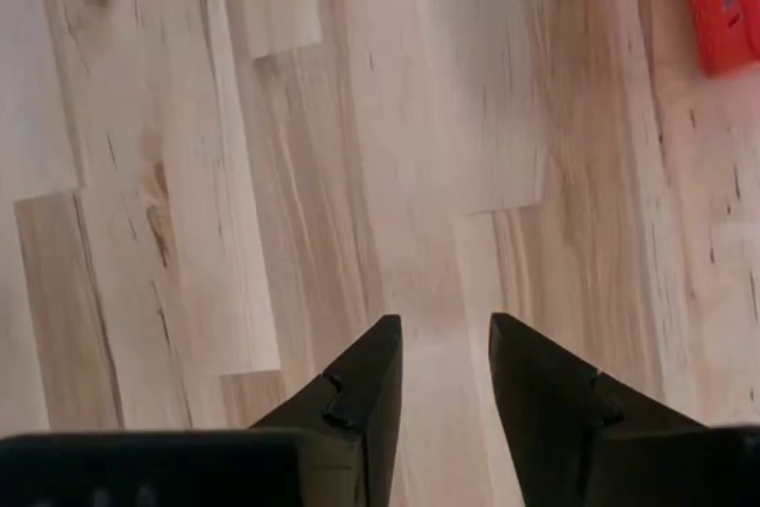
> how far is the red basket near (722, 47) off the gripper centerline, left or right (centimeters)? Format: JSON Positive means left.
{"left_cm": -10.3}
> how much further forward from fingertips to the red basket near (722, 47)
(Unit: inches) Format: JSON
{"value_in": 3.3}
